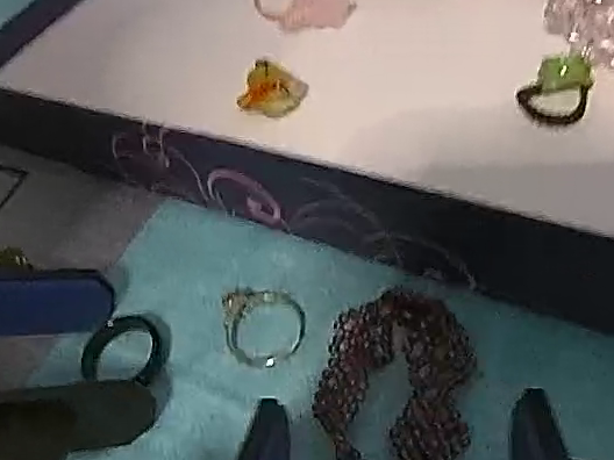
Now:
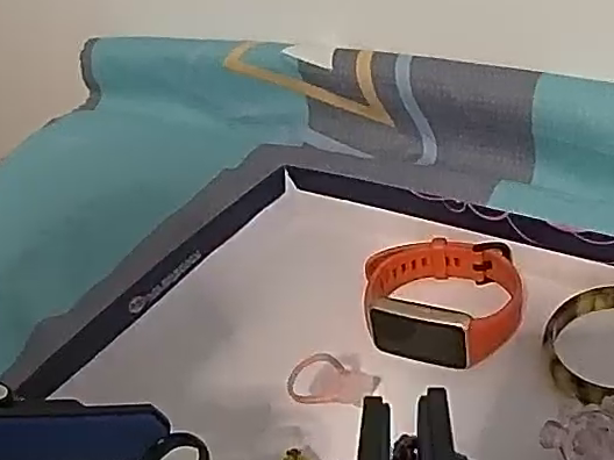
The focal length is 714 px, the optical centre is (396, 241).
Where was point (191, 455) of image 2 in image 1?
moved
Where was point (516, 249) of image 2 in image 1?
out of view
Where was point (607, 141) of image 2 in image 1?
out of view
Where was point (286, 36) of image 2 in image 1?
out of view
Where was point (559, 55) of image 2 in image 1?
out of view
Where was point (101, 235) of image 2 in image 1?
out of view
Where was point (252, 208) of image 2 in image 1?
out of view
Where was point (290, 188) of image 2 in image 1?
out of view
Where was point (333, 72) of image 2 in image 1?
out of view
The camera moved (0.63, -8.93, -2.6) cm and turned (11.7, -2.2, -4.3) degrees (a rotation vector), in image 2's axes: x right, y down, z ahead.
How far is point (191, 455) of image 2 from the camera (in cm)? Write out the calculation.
Same point in image 1: it moved, so can't triangulate
Estimated depth ≈ 18.3 cm
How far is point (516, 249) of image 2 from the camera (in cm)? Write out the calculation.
Same point in image 1: out of view, so can't triangulate
Estimated depth ≈ 31.4 cm
